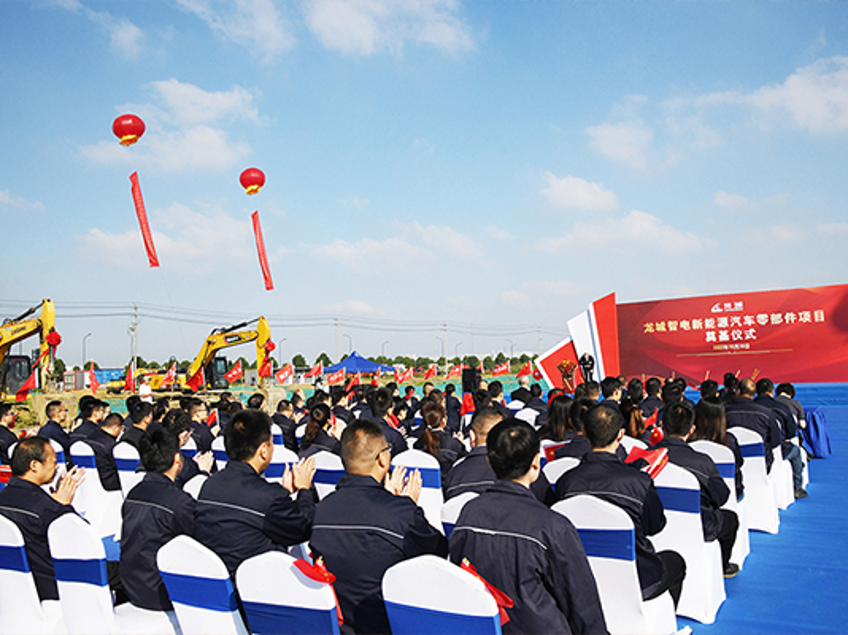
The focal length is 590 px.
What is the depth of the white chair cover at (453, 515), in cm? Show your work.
Endpoints: (476, 492), (445, 535)
Real size ~ 26.0 cm
Size in pixels = sqrt((476 - 445)**2 + (535 - 492)**2) = 53 px
Distance from the camera = focal length * real size / size in pixels = 590 * 26.0 / 53 = 289.4 cm
